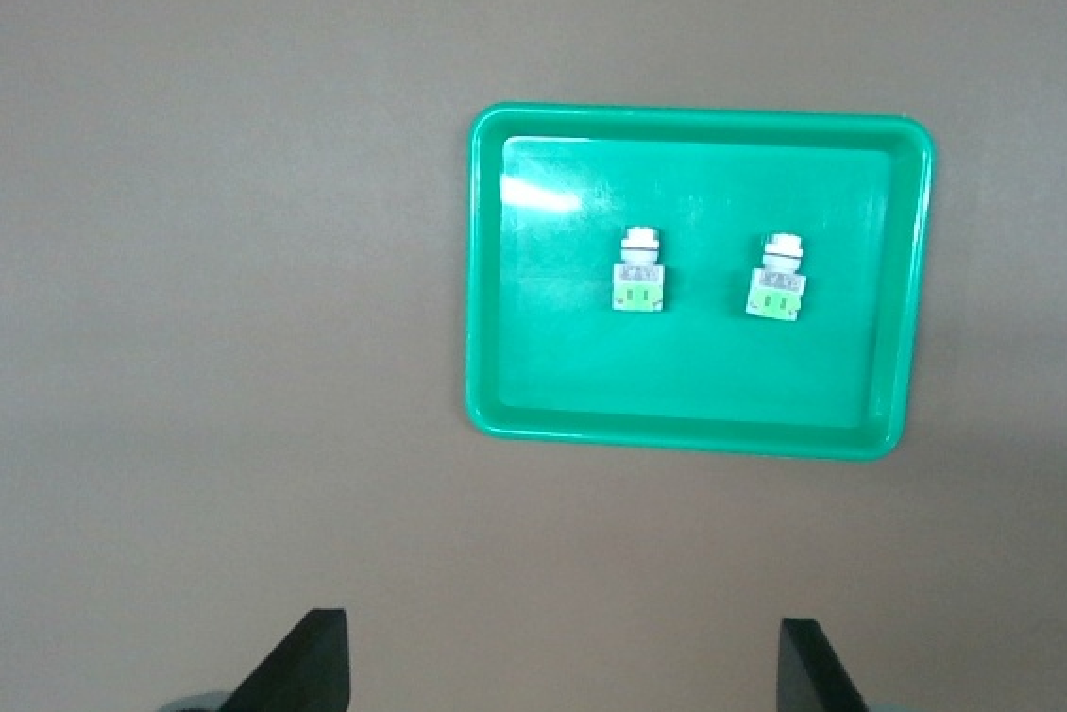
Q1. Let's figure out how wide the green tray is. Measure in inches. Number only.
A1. 13.2

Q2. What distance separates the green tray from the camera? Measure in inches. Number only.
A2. 22.9

